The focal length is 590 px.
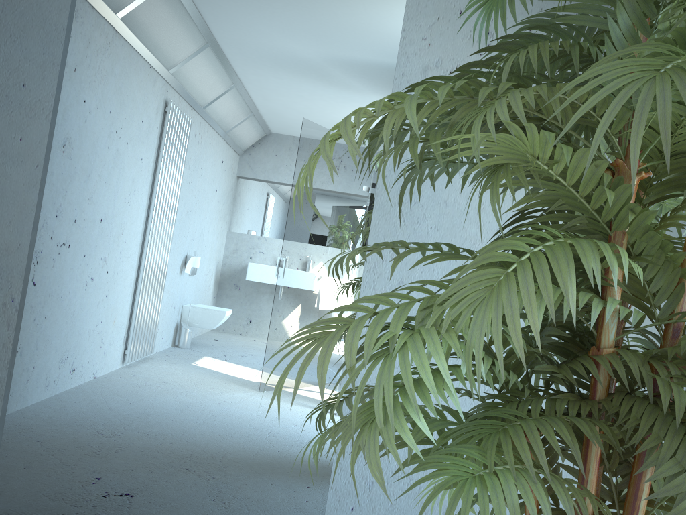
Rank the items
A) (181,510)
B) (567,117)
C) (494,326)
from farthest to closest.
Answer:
(181,510)
(567,117)
(494,326)

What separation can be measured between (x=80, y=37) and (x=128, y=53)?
17 centimetres

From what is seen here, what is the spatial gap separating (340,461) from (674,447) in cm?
138

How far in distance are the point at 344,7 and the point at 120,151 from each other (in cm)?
88

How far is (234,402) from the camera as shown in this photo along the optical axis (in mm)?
1947

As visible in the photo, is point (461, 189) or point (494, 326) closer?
point (494, 326)

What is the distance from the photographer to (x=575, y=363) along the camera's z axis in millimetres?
830

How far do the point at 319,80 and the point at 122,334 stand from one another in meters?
1.06

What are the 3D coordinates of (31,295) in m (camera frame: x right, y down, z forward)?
(-1.03, 0.13, 1.97)

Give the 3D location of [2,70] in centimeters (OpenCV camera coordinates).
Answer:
(-113, -62, 197)

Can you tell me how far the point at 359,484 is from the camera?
1917 mm

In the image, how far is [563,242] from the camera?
0.72 m

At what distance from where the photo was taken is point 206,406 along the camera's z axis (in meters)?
1.95

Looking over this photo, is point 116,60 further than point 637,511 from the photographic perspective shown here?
Yes

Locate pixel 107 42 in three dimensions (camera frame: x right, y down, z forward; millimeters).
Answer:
(-786, -717, 1983)

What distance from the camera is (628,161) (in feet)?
2.64

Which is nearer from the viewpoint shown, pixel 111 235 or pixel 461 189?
pixel 461 189

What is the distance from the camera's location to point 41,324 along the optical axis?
6.45 feet

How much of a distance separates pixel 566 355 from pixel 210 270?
127cm

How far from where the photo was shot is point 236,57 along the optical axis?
1.97 metres

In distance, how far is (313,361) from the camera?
6.38 ft

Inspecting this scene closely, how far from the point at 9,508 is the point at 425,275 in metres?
1.57

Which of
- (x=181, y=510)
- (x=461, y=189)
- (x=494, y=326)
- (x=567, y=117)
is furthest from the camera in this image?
(x=181, y=510)
